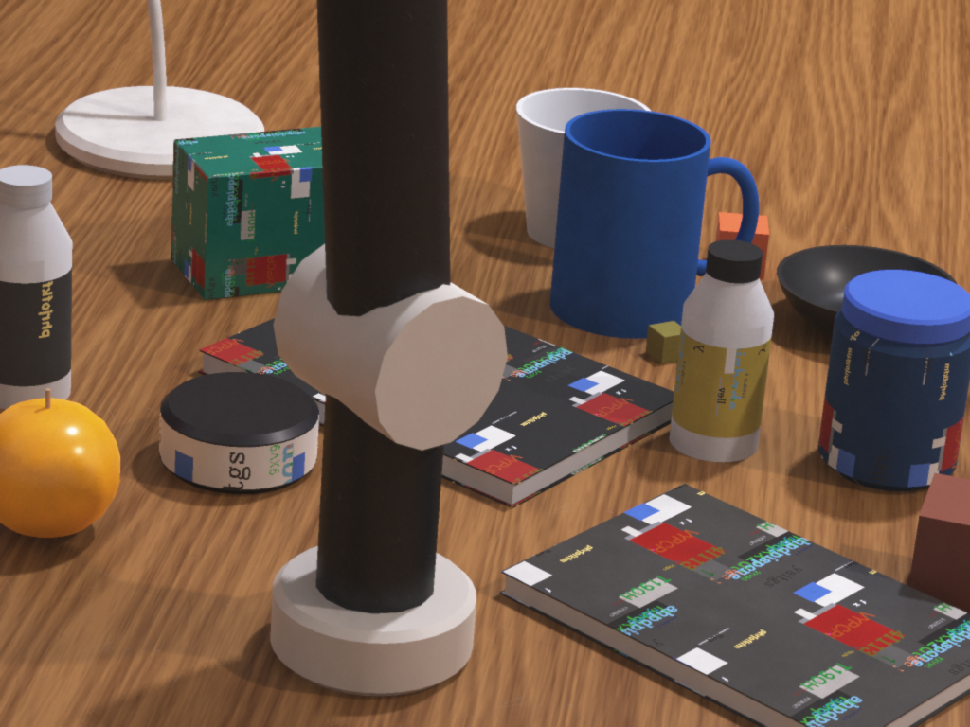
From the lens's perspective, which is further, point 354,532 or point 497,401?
point 497,401

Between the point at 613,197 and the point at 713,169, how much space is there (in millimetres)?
77

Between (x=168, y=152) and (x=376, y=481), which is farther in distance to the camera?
(x=168, y=152)

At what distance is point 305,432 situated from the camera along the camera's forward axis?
1.556 meters

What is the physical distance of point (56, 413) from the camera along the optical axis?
4.836 ft

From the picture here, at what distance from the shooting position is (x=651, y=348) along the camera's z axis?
1.745m

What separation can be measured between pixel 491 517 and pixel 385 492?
20.4 centimetres

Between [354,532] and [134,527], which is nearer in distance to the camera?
[354,532]

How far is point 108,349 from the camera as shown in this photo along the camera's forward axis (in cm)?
170.3

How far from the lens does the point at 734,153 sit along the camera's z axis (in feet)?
6.774

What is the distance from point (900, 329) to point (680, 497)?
148 mm

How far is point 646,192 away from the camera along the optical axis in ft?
5.669

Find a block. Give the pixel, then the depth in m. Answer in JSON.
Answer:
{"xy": [663, 342], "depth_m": 1.732}

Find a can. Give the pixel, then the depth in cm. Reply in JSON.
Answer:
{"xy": [239, 433], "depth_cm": 154.0}

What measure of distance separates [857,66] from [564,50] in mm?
226

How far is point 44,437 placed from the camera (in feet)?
4.792

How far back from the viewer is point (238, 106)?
2031 mm

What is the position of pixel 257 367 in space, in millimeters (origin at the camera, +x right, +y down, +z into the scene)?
(-129, 2, 1661)

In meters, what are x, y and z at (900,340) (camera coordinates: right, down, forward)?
(0.222, -0.012, 1.568)
